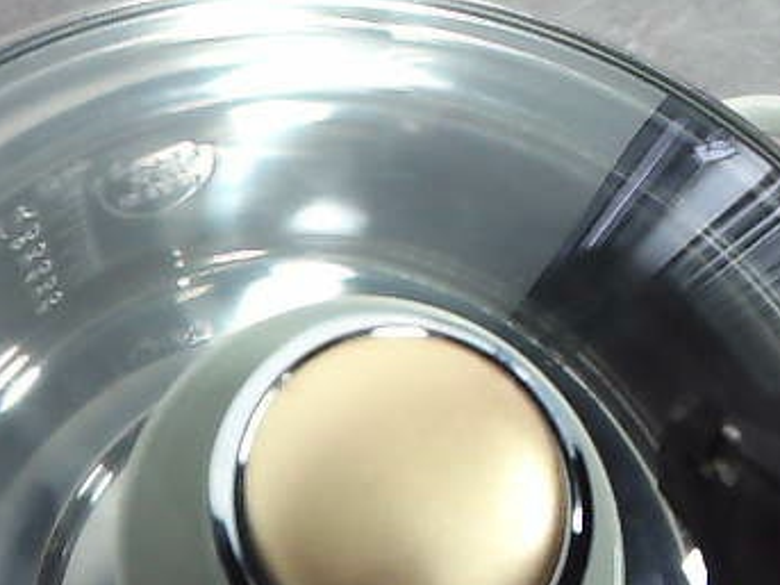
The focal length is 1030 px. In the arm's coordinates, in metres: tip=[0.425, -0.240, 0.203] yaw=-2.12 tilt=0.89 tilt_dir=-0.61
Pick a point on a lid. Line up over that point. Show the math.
Lid: at (160, 176)
Where the gripper would land: (320, 437)
Error right in the picture: about -0.031 m
Error up in the picture: about 0.077 m
Picture right, in the arm's axes = (cos(yaw), sin(yaw)) = (cos(-2.12), sin(-2.12)) = (-0.522, -0.853)
Picture up, in the arm's axes = (-sin(yaw), cos(yaw)) = (0.853, -0.522)
Move = error right * picture right + error up * picture up = -0.031 * (-0.522, -0.853) + 0.077 * (0.853, -0.522) = (0.082, -0.014) m
New position = tip + move = (0.425, -0.240) + (0.082, -0.014) = (0.507, -0.254) m
Length of the move = sqrt(0.082^2 + (-0.014)^2) = 0.083 m
Lined up already (within 0.02 m)? 0.083 >= 0.02, so no
